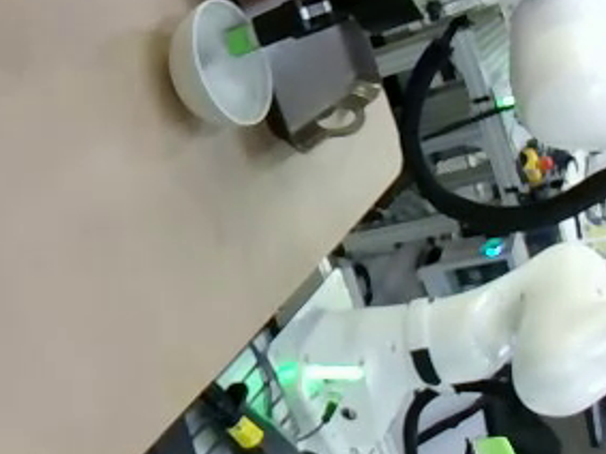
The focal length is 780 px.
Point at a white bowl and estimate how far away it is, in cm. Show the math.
Pixel: (225, 88)
Edges: (191, 13), (246, 124)
Size in pixels = sqrt((246 - 191)**2 + (124 - 13)**2) = 124 px
Physical size ~ 11.5 cm
Distance from the camera = focal length * physical size / size in pixels = 780 * 11.5 / 124 = 72.3 cm
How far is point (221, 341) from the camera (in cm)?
72.6
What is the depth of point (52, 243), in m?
0.58
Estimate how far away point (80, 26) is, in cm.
65.9
